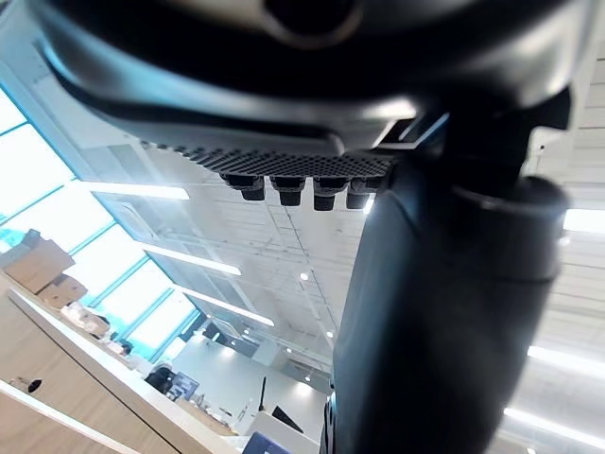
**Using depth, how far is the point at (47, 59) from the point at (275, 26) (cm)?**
3.5

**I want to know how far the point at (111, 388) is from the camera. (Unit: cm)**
40.8

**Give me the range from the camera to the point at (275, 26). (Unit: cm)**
3.7

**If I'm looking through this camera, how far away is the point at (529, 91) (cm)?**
4.2

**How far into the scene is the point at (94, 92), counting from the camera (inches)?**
1.6

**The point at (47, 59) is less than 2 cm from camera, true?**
nope

